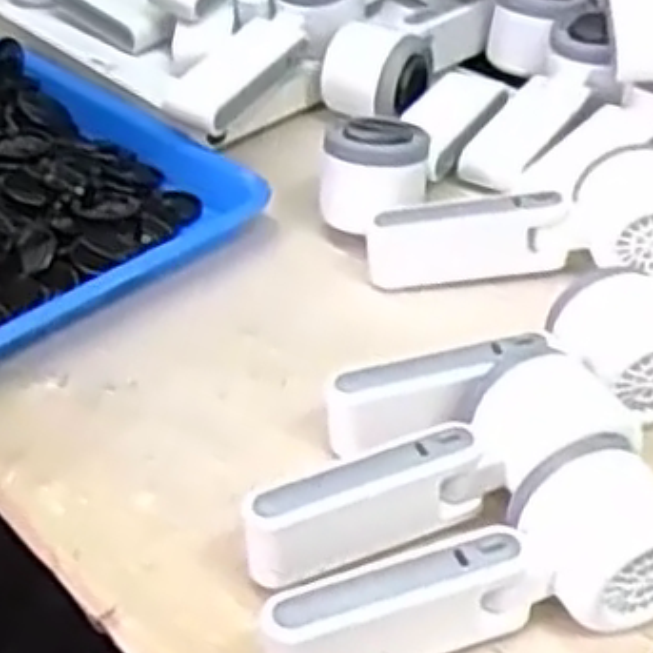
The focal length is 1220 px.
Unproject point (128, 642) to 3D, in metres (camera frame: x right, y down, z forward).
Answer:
(-0.081, 0.129, 0.488)

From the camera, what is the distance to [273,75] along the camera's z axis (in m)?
0.770

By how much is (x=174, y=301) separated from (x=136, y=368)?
4.9 cm

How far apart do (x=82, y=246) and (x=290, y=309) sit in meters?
0.132

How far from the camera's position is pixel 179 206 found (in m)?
0.747

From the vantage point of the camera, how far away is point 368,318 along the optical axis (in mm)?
652

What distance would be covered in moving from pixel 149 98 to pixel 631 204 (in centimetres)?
31.0

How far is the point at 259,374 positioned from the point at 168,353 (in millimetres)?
53

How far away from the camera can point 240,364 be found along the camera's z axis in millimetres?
619

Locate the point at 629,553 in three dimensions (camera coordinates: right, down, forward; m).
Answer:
(0.111, 0.084, 0.467)

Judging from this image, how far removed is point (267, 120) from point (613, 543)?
41.8cm

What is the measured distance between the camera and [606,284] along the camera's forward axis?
1.905 feet

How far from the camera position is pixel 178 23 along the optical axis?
0.827 m

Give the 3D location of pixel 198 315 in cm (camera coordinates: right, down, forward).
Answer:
(-6.9, -0.6, 64.9)

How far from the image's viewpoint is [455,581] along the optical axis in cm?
45.5

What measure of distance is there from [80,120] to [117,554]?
1.298ft

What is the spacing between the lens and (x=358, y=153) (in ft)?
2.253

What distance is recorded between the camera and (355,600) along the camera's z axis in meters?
0.446
